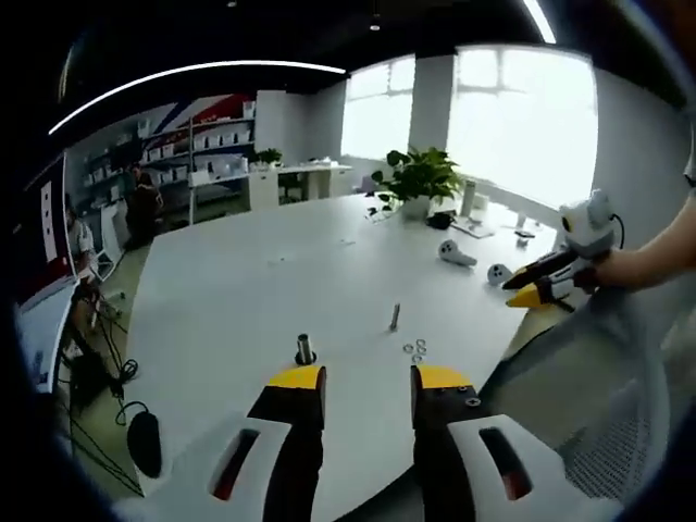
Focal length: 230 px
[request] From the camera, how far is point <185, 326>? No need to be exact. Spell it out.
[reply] thirty-six centimetres
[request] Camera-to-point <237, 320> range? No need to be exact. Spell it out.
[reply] forty-one centimetres
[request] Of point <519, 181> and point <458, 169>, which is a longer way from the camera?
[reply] point <458, 169>
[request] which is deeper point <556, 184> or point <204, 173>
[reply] point <204, 173>
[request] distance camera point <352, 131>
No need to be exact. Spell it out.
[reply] three hundred eighty-three centimetres
